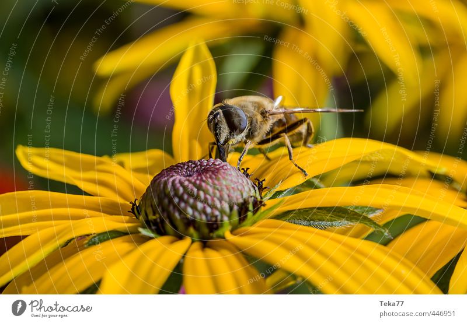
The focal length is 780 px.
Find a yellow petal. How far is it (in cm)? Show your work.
Position in the image: (331, 260)
Endpoints: (226, 234), (438, 290)
Size in the image = √((438 - 226)² + (290 - 234)²) = 219 px
Actual size ≈ 2.7 cm
Depth = focal length × actual size / size in the image = 780 × 2.7 / 219 = 9.6 cm
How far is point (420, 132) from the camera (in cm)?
11.5
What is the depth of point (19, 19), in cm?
10.8
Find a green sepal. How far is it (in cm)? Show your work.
Position in the image: (330, 218)
Endpoints: (276, 216), (388, 231)
Size in the image = √((388 - 276)² + (231 - 216)²) = 113 px
Actual size ≈ 1.4 cm
Depth = focal length × actual size / size in the image = 780 × 1.4 / 113 = 9.7 cm
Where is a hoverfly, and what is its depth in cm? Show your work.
Position in the image: (260, 126)
Endpoints: (208, 126), (361, 111)
Size in the image = √((361 - 208)² + (126 - 111)²) = 154 px
Actual size ≈ 2.1 cm
Depth = focal length × actual size / size in the image = 780 × 2.1 / 154 = 10.6 cm
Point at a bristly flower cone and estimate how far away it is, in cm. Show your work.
Position in the image: (198, 200)
Endpoints: (135, 208), (258, 192)
Size in the image = √((258 - 135)² + (208 - 192)²) = 124 px
Actual size ≈ 1.5 cm
Depth = focal length × actual size / size in the image = 780 × 1.5 / 124 = 9.4 cm
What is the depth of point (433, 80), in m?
0.115
